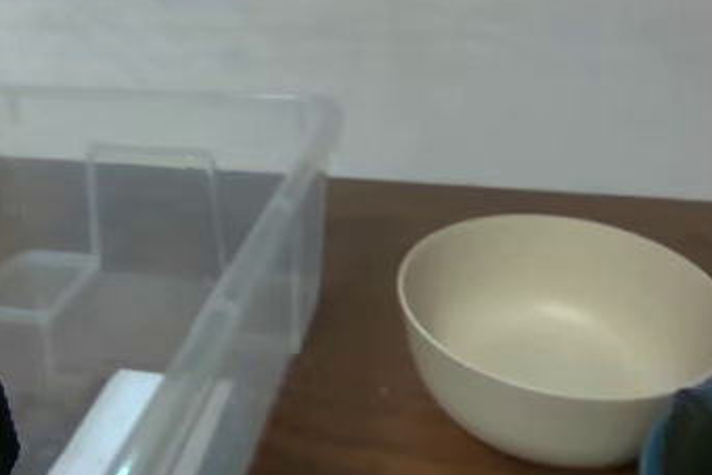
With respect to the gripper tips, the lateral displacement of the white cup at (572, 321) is 150mm right.
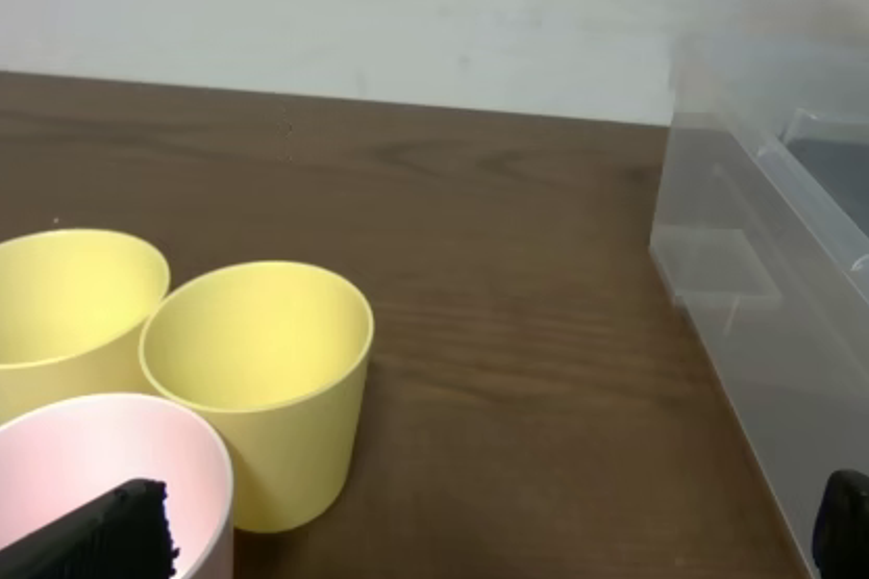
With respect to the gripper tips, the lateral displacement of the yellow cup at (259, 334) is 89mm left.
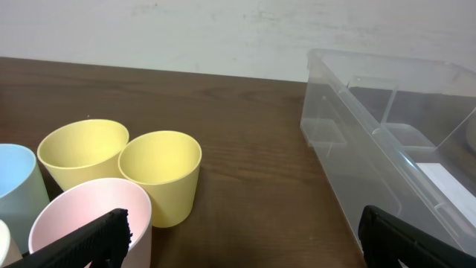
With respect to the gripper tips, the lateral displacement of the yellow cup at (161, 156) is 89mm left.
